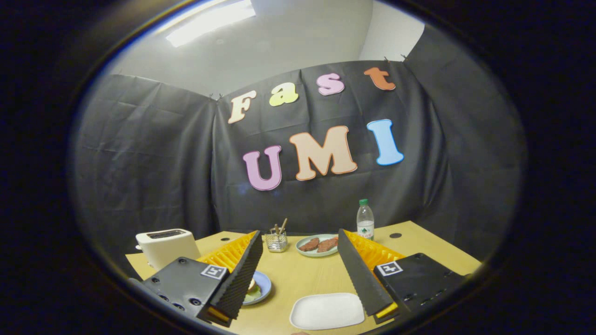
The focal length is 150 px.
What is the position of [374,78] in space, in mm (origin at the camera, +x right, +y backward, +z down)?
(559, -865, -842)

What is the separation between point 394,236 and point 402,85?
1158 mm

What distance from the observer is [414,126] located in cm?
74.0

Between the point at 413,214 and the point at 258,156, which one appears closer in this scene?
the point at 413,214

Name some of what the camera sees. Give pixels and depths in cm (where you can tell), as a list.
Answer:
- green plate [316, 245]: 59.5 cm
- blue plate [265, 289]
- water bottle [365, 220]
- white toaster [166, 246]
- white rectangular tray [327, 311]
- table [298, 279]: 36.5 cm

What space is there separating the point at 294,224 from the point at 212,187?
76.4cm

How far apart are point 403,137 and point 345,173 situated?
472mm

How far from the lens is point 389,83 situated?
2.714 feet

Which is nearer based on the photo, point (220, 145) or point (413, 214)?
point (413, 214)

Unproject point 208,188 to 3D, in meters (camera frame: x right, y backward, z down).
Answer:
(-0.778, -1.093, 0.142)

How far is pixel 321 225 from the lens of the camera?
0.903m

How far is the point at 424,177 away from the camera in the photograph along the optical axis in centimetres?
70.6

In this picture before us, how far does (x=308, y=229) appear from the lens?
3.031 ft

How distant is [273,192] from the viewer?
1.017 metres

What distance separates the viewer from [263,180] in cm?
104.7

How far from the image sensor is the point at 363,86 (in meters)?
0.889

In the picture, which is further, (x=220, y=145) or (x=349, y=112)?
(x=220, y=145)

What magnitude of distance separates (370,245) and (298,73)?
1420 mm
